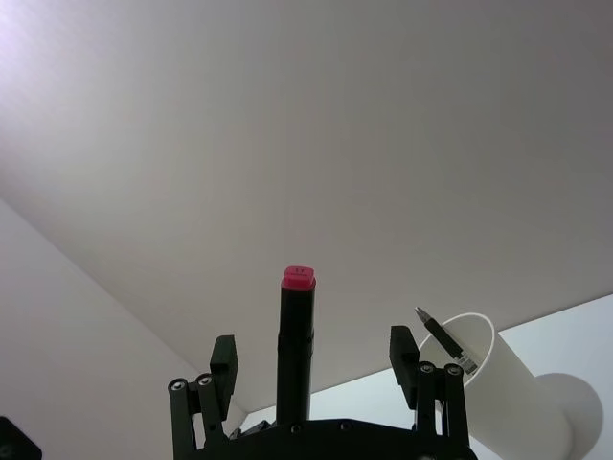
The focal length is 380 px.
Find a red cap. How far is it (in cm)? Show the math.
Pixel: (299, 278)
Opposite edges: (283, 278), (314, 278)
Size in the image = 314 − 283 = 31 px
Real size ≈ 1.3 cm
Distance = focal length × real size ÷ size in the image = 380 × 1.3 ÷ 31 = 15.9 cm
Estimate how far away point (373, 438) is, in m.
0.107
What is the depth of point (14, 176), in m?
0.759
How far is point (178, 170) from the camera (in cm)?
54.7
